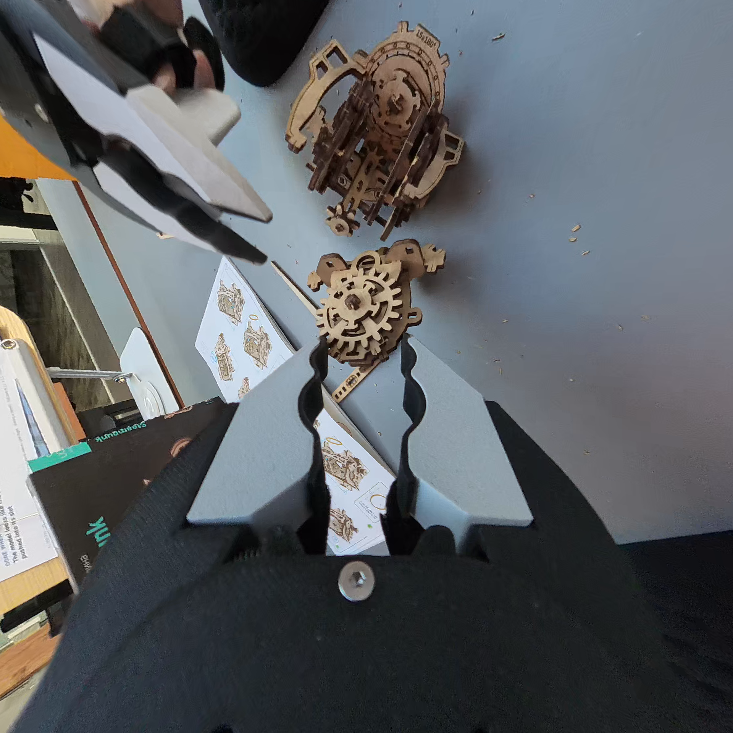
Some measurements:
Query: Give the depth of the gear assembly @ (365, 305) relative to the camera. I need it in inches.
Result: It's 5.4 inches away.
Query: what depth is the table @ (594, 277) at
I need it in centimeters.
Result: Approximately 14.4 centimeters.
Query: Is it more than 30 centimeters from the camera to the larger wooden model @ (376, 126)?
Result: nope
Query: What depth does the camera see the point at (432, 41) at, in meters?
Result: 0.131 meters, roughly.
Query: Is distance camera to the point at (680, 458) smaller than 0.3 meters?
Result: yep
